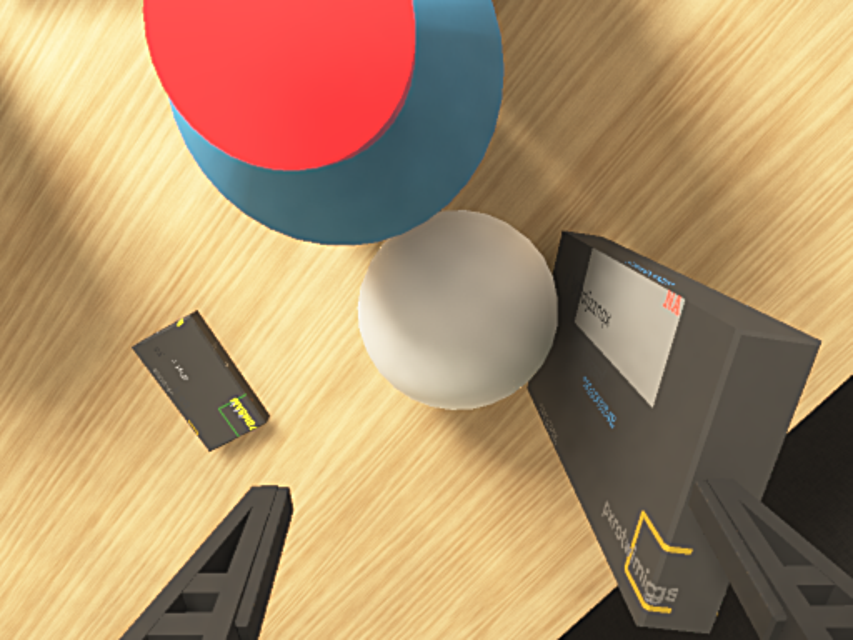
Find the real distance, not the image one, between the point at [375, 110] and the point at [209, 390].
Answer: Roughly 0.185 m
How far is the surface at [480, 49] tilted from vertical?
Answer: Roughly 33°
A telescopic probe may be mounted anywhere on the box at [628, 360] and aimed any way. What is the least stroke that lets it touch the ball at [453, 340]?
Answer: Roughly 0.005 m
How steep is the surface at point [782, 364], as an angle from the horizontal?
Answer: Roughly 0°
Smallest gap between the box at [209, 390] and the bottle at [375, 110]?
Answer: Roughly 0.071 m
